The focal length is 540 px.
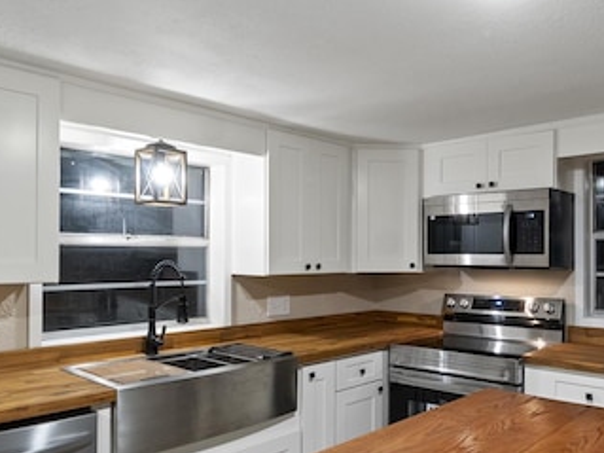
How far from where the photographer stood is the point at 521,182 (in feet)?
10.2

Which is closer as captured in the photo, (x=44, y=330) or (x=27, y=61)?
(x=27, y=61)

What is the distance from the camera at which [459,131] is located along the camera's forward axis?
3306 millimetres

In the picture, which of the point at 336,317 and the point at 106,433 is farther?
the point at 336,317

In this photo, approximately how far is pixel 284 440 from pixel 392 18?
2.03m

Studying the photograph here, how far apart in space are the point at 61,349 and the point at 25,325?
0.19 meters

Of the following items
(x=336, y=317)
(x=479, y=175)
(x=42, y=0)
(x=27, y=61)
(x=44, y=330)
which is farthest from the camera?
(x=336, y=317)

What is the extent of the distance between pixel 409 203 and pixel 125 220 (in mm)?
1793

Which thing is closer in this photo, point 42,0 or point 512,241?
point 42,0

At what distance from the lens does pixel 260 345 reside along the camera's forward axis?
124 inches

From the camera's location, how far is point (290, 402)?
272 cm

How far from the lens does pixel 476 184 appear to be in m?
3.36

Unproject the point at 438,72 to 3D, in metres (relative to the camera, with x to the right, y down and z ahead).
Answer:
(0.60, -0.66, 2.30)

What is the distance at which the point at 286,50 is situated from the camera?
213 cm

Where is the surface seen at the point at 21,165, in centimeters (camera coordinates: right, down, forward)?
(-113, -24, 239)

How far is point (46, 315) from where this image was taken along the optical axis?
2.82 meters

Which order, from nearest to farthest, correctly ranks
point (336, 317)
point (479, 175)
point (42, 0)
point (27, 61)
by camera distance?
point (42, 0) < point (27, 61) < point (479, 175) < point (336, 317)

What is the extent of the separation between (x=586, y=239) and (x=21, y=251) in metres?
2.98

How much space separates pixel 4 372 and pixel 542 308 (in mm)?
2877

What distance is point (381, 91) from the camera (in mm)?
2592

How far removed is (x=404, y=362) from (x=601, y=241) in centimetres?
142

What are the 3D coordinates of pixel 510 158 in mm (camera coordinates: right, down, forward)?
(1284, -415, 3196)

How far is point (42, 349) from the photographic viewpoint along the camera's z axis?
262 centimetres
